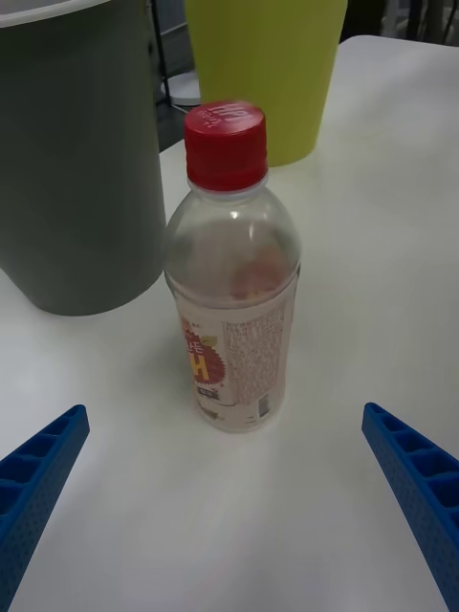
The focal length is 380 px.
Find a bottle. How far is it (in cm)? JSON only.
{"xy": [231, 264], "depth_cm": 15.7}
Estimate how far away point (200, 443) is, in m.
0.269
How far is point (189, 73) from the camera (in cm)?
267.9
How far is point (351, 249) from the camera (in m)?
0.391
